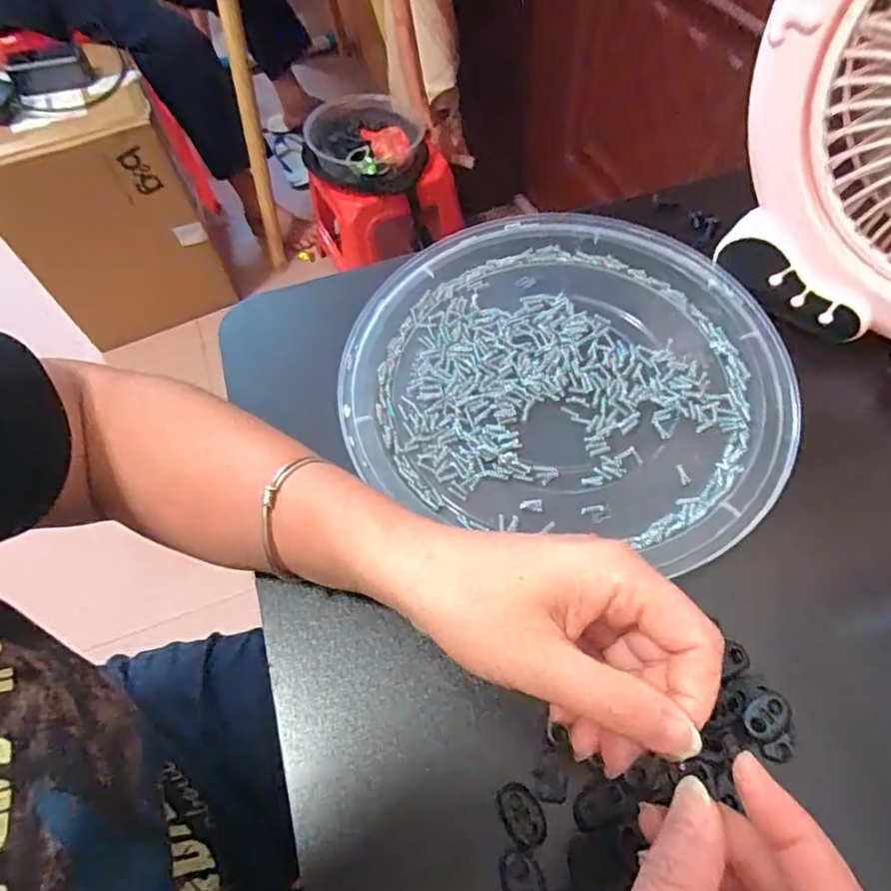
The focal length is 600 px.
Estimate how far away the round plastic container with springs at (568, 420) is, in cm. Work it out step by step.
Edge pixels: (337, 397), (800, 397)
Real size ≈ 26.2 cm
Size in pixels = 800 - 337 = 463 px
Distance from the camera = focal length × real size / size in pixels = 600 × 26.2 / 463 = 34.0 cm
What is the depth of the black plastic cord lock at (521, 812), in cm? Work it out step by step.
Edge pixels: (509, 782), (534, 848)
Real size ≈ 2.8 cm
Size in pixels = √((534 - 509)² + (848 - 782)²) = 71 px
Distance from the camera = focal length × real size / size in pixels = 600 × 2.8 / 71 = 23.7 cm
